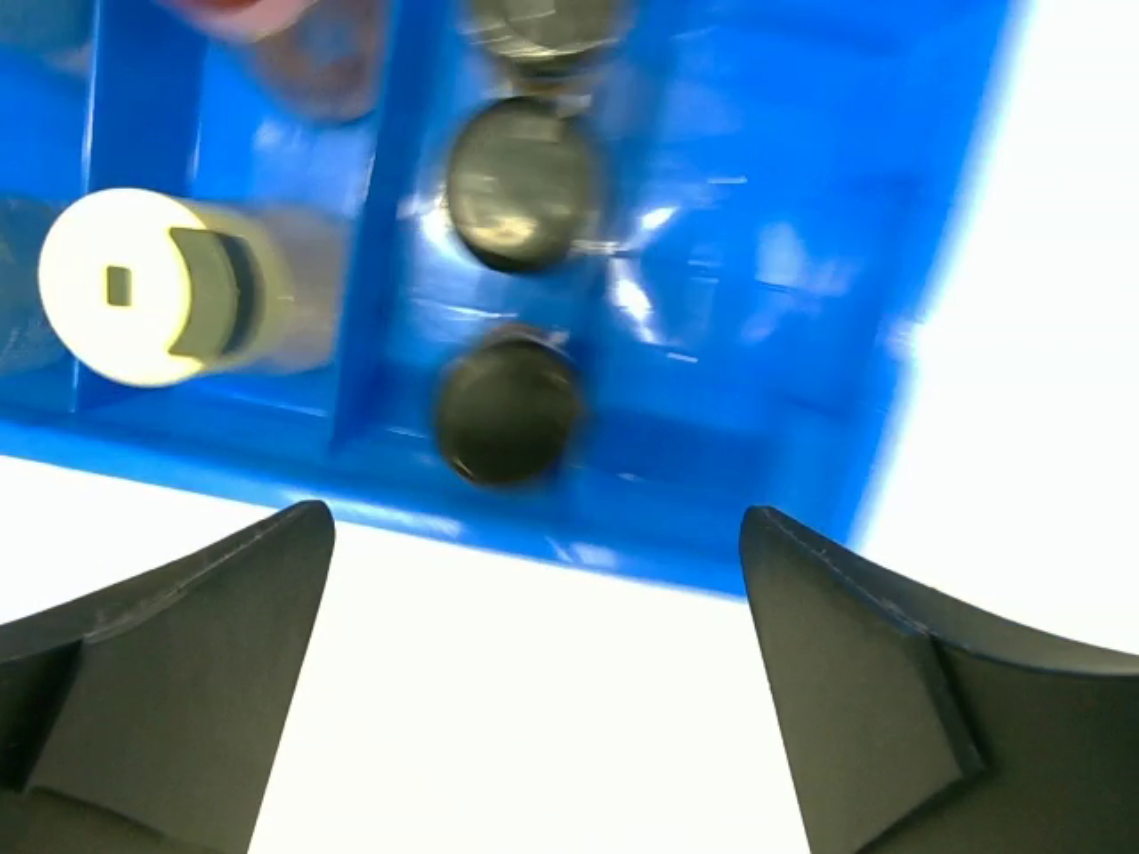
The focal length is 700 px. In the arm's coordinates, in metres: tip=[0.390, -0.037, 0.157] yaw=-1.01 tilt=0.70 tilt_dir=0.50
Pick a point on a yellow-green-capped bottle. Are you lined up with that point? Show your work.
Yellow-green-capped bottle: at (143, 289)
Spot straight below the gripper: (535, 489)
Offset right in the picture ≈ -0.091 m
Offset up in the picture ≈ 0.049 m
Picture right, in the arm's axes = (cos(yaw), sin(yaw)) = (cos(-1.01), sin(-1.01)) = (0.532, -0.847)
Picture up, in the arm's axes = (-sin(yaw), cos(yaw)) = (0.847, 0.532)
Move = offset right × picture right + offset up × picture up = -0.091 × (0.532, -0.847) + 0.049 × (0.847, 0.532) = (-0.007, 0.103) m
New position = tip + move = (0.390, -0.037) + (-0.007, 0.103) = (0.383, 0.066) m
Distance to move = √((-0.007)² + 0.103²) = 0.103 m
Lined up (within 0.02 m)? 0.103 ≥ 0.02, so no
